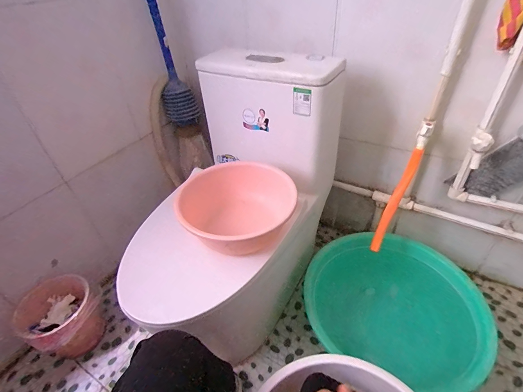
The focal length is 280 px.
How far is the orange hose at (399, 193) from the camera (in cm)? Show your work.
Edge pixels: (420, 148), (371, 250)
Physical size ~ 32.1 cm
Apparent size = sqrt((420 - 371)**2 + (250 - 148)**2) = 113 px
Distance = focal length * physical size / apparent size = 280 * 32.1 / 113 = 79.5 cm
